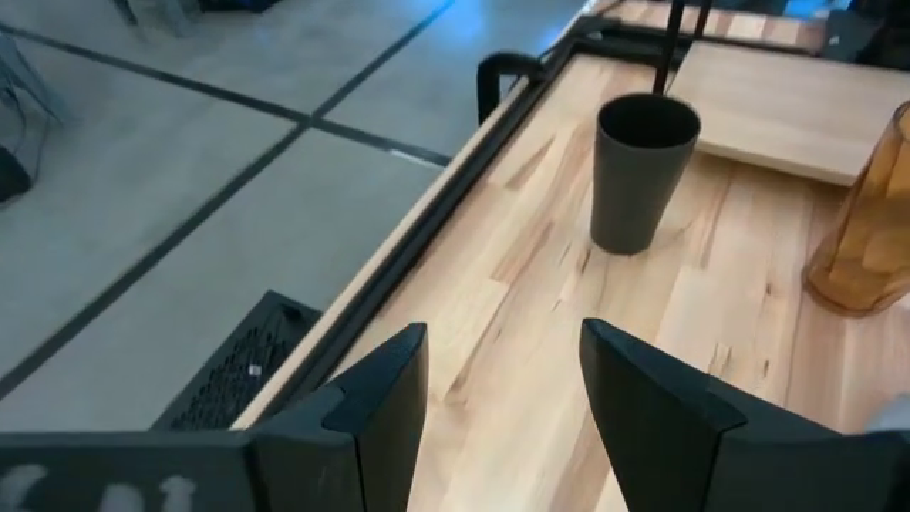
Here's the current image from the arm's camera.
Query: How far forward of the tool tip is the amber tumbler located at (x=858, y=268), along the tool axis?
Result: 0.230m from the fingertips.
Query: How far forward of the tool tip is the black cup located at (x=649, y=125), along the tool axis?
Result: 0.314m from the fingertips.
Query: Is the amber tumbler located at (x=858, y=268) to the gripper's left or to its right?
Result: right
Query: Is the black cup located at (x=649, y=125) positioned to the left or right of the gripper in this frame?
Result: Right, no doubt.
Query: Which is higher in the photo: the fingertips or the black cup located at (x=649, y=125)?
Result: In the photo, the black cup located at (x=649, y=125) appears higher than the fingertips.
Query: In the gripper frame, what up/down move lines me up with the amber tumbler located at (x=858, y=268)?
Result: Shift 0.068m down.
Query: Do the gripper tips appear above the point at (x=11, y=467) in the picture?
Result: Yes.
